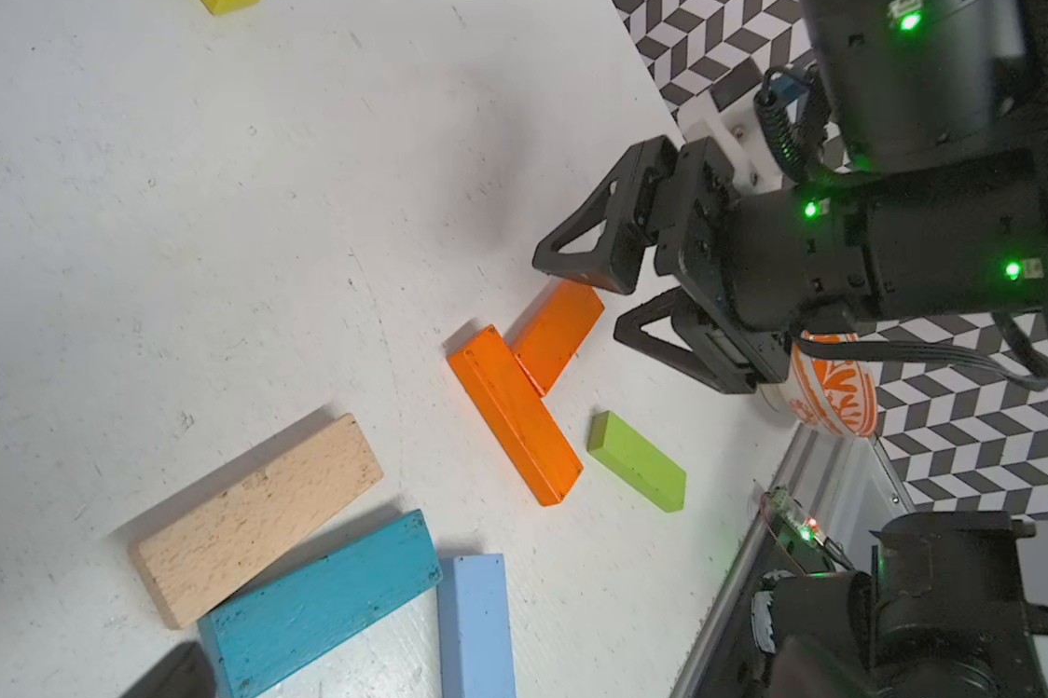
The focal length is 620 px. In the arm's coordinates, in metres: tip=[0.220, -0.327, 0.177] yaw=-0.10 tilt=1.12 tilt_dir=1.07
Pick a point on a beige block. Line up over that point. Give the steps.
Beige block: at (241, 529)
Going straight down, the gripper lands at: (159, 661)
Error right in the image ≈ 0.016 m
Error up in the image ≈ 0.038 m
Image right, in the arm's axes = (cos(yaw), sin(yaw)) = (cos(-0.10), sin(-0.10)) = (0.995, -0.100)
Image up, in the arm's axes = (-sin(yaw), cos(yaw)) = (0.100, 0.995)
Move = error right * image right + error up * image up = 0.016 * (0.995, -0.100) + 0.038 * (0.100, 0.995) = (0.020, 0.036) m
Goal = tip + move = (0.220, -0.327) + (0.020, 0.036) = (0.240, -0.291) m
Length of the move = sqrt(0.020^2 + 0.036^2) = 0.041 m
Already lined up (within 0.02 m)? 0.041 >= 0.02, so no
